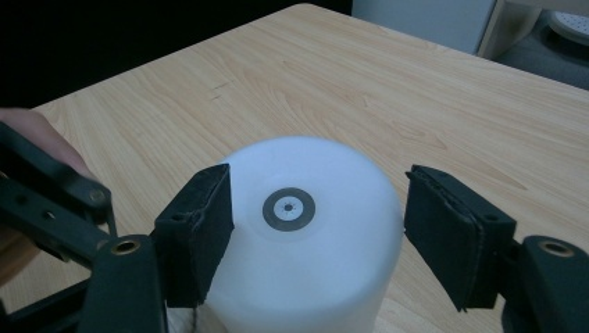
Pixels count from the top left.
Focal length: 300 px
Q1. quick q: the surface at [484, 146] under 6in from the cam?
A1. No

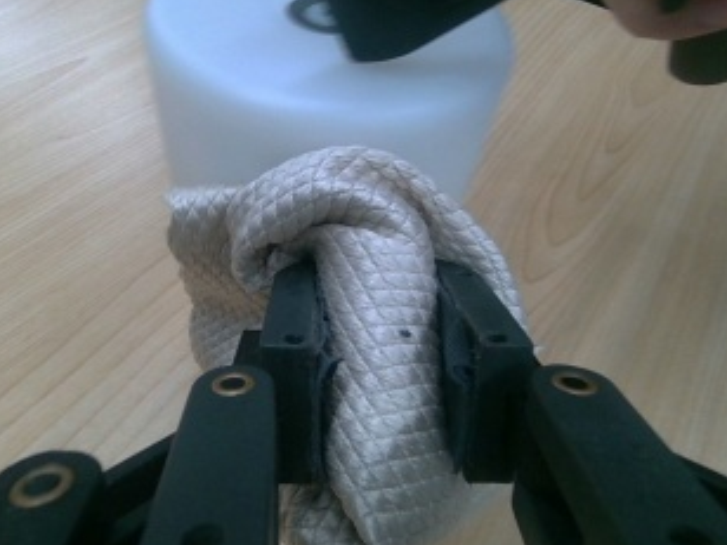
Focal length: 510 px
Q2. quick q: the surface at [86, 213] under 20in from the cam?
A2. Yes

